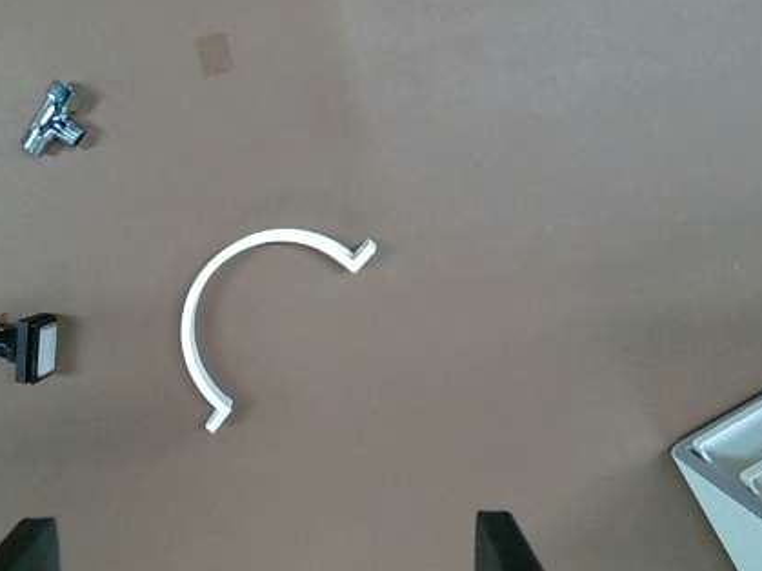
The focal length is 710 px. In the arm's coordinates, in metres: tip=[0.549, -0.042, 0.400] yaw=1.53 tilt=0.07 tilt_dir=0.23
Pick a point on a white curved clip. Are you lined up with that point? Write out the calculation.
White curved clip: at (355, 259)
Where the gripper would land: (293, 264)
Offset right in the picture: about 0.049 m
Offset up in the picture: about 0.006 m
Picture right, in the arm's axes = (cos(yaw), sin(yaw)) = (cos(1.53), sin(1.53)) = (0.041, 0.999)
Picture up, in the arm's axes = (-sin(yaw), cos(yaw)) = (-0.999, 0.041)
Move = offset right * picture right + offset up * picture up = 0.049 * (0.041, 0.999) + 0.006 * (-0.999, 0.041) = (-0.004, 0.049) m
Goal = tip + move = (0.549, -0.042) + (-0.004, 0.049) = (0.545, 0.007) m
Distance to move = sqrt((-0.004)^2 + 0.049^2) = 0.049 m
Lined up (within 0.02 m)? 0.049 >= 0.02, so no
